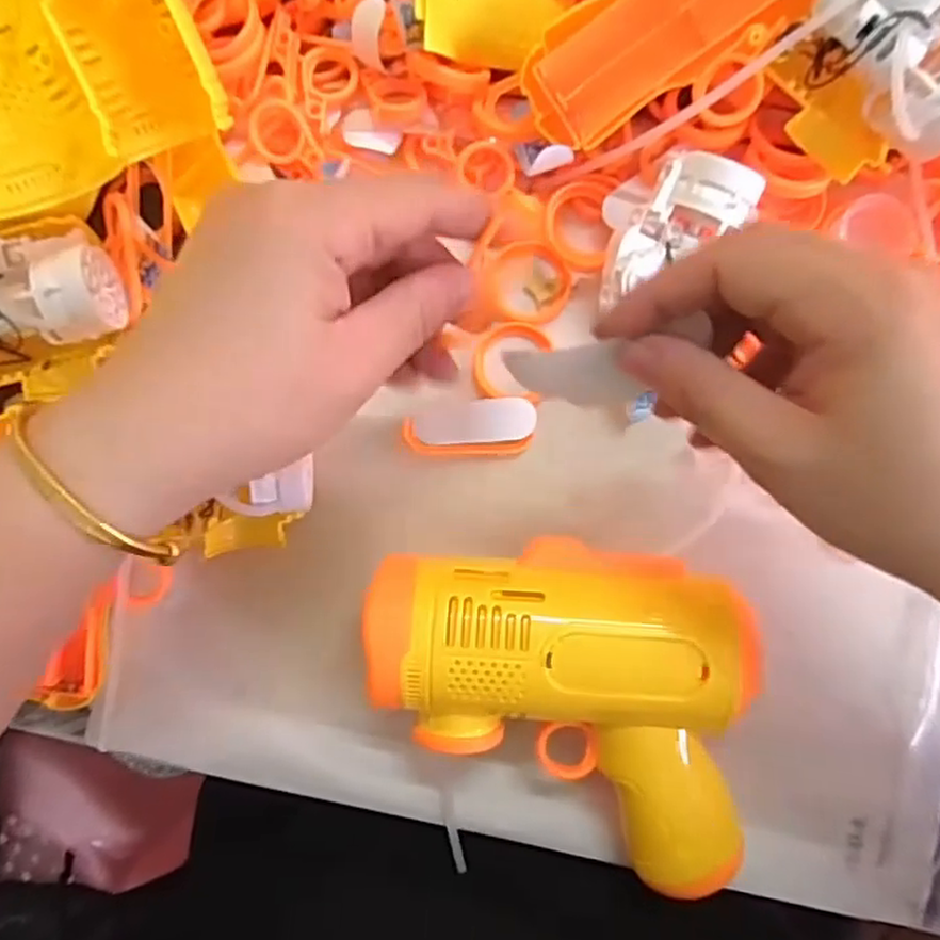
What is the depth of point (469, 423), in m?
0.304
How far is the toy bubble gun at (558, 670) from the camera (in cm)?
27.5
